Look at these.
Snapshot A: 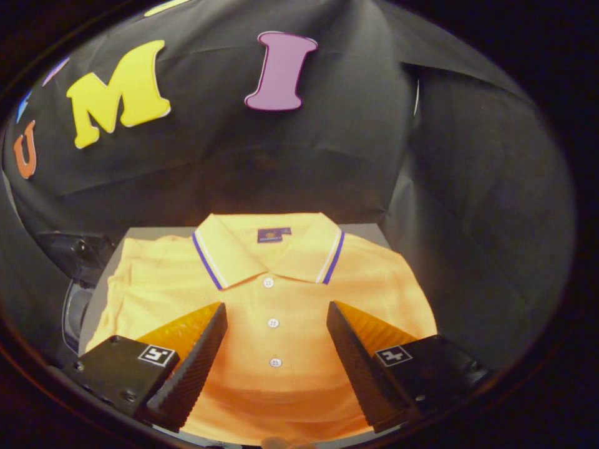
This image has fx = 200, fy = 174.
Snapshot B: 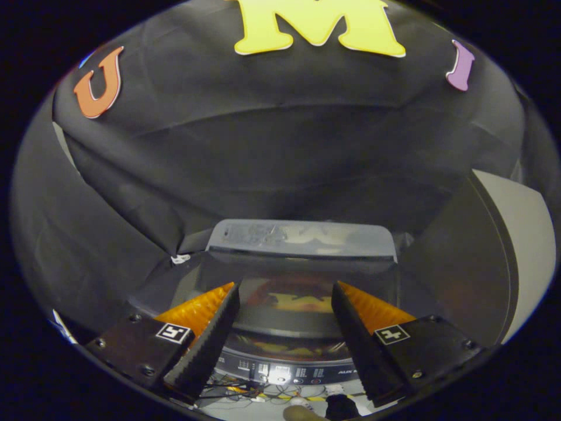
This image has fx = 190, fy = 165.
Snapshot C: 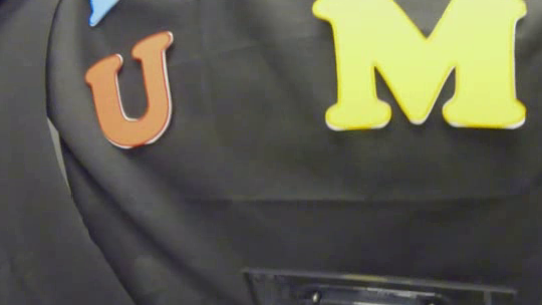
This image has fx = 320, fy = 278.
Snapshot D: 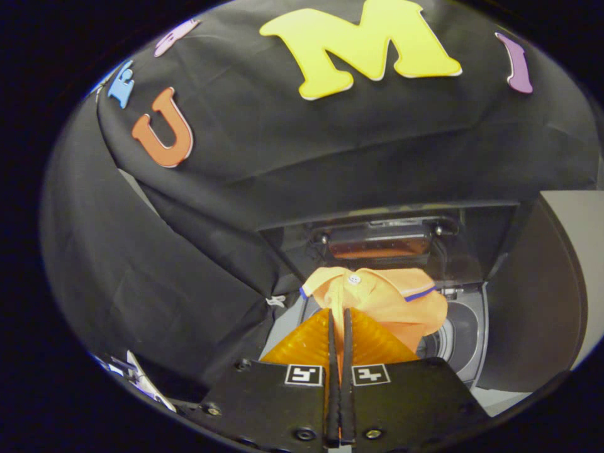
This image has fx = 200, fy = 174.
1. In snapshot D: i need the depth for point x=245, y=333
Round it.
109 cm
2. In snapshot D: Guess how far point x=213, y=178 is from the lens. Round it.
62 cm
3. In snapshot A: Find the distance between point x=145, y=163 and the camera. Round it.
41 cm
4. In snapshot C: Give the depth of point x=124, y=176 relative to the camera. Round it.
83 cm
